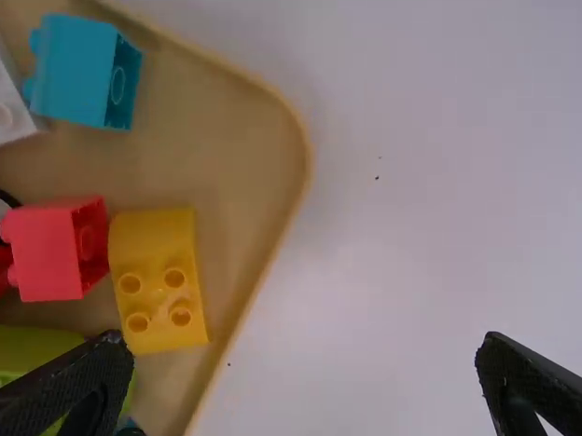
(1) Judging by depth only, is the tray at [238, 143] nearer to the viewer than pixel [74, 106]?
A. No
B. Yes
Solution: A
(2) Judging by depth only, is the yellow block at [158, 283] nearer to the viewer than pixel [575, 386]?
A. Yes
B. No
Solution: B
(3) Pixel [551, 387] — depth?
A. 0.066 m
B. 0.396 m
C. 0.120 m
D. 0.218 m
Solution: A
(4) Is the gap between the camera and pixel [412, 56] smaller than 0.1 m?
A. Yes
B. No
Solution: B
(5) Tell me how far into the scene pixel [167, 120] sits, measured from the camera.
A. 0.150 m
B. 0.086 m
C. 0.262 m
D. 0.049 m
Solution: A
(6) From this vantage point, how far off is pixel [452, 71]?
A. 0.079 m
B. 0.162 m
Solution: B
